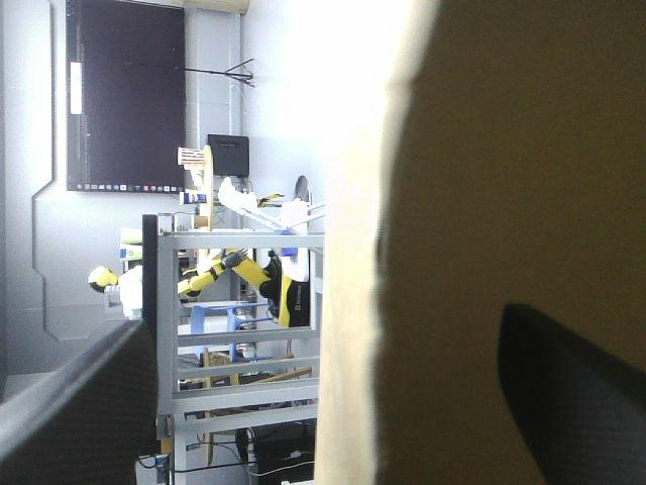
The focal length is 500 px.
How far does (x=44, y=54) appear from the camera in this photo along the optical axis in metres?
4.296

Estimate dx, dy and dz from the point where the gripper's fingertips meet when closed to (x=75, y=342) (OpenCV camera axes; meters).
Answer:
(-2.168, 1.077, 4.361)

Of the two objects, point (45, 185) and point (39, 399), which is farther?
point (45, 185)

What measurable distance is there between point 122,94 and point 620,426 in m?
4.846

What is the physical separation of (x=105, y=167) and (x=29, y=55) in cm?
110.0

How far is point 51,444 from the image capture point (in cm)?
7.7

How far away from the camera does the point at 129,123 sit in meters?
4.463

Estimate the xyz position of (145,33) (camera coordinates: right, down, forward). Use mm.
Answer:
(-1537, -1632, 4471)

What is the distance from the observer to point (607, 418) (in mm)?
78

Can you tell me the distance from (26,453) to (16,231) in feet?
16.270

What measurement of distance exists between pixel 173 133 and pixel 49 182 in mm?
1114

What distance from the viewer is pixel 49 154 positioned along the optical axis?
4.350 meters

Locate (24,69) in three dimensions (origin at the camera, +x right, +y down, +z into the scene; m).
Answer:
(-2.485, -1.253, 4.262)

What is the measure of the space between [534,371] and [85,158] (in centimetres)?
479.2

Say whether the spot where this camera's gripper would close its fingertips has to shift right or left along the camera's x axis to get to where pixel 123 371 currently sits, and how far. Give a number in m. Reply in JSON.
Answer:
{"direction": "left", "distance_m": 0.041}

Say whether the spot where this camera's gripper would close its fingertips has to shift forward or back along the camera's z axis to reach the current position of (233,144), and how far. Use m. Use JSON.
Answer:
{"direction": "forward", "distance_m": 4.333}

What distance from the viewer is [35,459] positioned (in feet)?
0.239

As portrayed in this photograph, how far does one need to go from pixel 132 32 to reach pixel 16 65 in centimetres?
98.5

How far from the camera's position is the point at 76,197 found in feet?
14.488

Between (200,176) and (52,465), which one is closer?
(52,465)

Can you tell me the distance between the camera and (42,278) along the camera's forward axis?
4384mm

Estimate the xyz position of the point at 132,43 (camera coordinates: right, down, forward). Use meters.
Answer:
(-1.644, -1.532, 4.443)

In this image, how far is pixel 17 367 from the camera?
438.6 cm

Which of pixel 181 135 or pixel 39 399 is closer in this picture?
pixel 39 399

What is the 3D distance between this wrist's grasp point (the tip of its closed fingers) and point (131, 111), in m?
4.754
